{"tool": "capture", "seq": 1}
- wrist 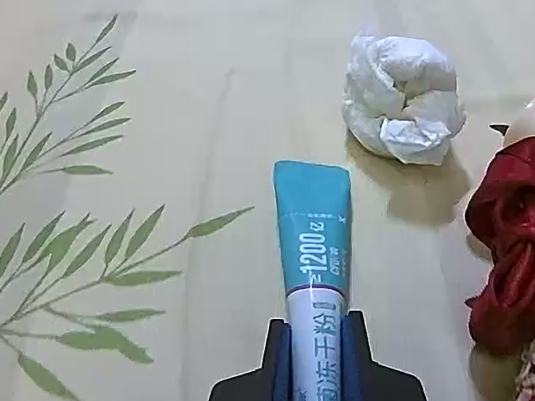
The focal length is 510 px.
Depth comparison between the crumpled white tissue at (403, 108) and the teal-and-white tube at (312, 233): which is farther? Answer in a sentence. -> Out of the crumpled white tissue at (403, 108) and the teal-and-white tube at (312, 233), the one further from the camera is the crumpled white tissue.
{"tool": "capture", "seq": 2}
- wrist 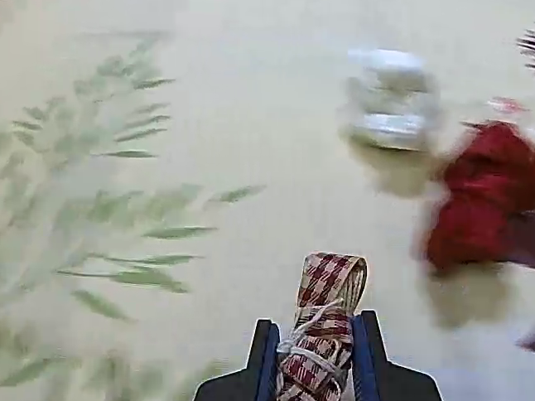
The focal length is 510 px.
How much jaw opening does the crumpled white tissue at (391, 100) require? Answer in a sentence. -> The span of the crumpled white tissue at (391, 100) from edge to edge is 0.038 meters.
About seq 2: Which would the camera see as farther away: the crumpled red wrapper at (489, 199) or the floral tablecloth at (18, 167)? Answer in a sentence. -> Of the crumpled red wrapper at (489, 199) and the floral tablecloth at (18, 167), the more distant from the viewpoint is the floral tablecloth.
